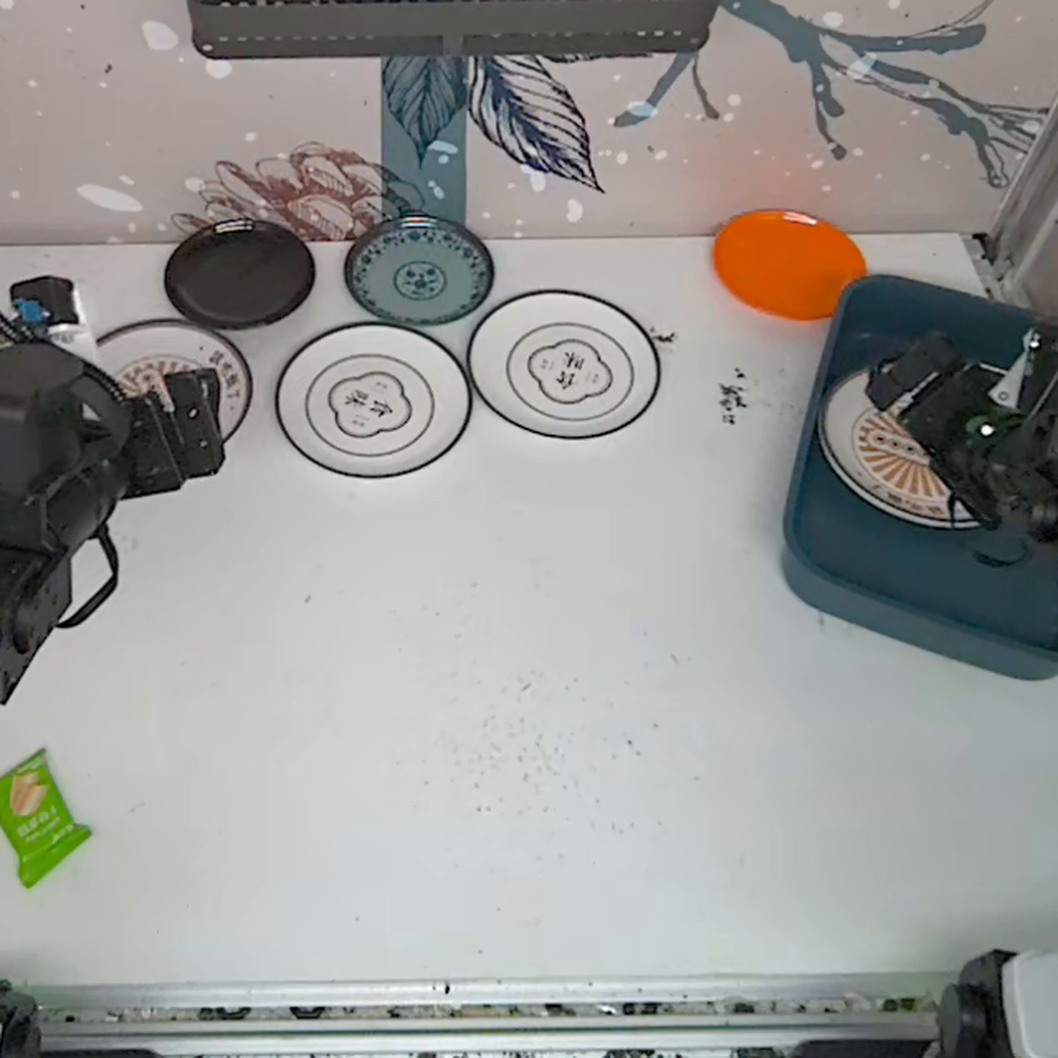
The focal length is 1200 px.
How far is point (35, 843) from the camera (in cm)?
84.4
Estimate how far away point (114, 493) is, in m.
0.708
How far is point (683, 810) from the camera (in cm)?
87.3
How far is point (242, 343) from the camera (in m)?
1.147
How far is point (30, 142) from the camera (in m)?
1.164
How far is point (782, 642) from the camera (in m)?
0.968
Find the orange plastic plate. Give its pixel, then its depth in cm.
(791, 265), 120.4 cm
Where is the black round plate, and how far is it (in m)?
(232, 273), 1.222 m
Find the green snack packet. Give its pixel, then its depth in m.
(28, 802), 0.861 m
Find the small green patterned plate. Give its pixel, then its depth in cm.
(400, 271), 120.2 cm
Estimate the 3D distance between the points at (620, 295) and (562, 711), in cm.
43.3
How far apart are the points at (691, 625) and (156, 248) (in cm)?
63.8
